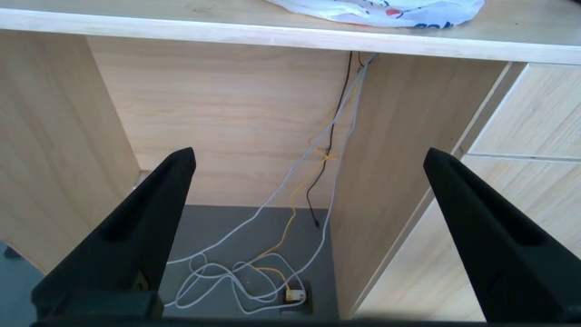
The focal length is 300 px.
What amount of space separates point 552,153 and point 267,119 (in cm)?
62.4

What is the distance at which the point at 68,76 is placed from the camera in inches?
23.60

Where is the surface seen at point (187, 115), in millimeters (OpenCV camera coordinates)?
(-286, -157, 821)

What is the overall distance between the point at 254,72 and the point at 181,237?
67.1 cm

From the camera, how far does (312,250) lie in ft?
3.510

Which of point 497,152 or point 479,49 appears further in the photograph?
point 497,152

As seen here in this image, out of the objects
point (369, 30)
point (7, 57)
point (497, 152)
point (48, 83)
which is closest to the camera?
point (369, 30)

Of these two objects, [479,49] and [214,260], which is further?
[214,260]

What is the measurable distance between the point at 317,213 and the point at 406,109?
0.691 metres

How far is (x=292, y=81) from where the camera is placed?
0.752m

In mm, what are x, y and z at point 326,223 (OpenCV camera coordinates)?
(137, 195, 1124)

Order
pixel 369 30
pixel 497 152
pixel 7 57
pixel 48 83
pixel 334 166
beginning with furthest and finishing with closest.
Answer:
pixel 334 166, pixel 48 83, pixel 7 57, pixel 497 152, pixel 369 30

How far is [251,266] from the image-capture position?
1.019 meters

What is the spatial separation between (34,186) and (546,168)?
0.843 metres

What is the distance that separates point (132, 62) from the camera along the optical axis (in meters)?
0.696

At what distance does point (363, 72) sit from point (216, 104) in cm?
39.1

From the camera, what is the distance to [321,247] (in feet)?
3.543

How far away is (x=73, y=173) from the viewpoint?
640mm

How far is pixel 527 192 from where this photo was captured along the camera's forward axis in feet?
1.483

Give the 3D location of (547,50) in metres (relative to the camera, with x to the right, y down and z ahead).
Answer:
(0.259, -0.124, 0.293)

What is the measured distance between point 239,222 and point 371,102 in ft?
2.181

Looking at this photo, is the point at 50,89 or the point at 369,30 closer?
the point at 369,30

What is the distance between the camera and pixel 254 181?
1.041 meters
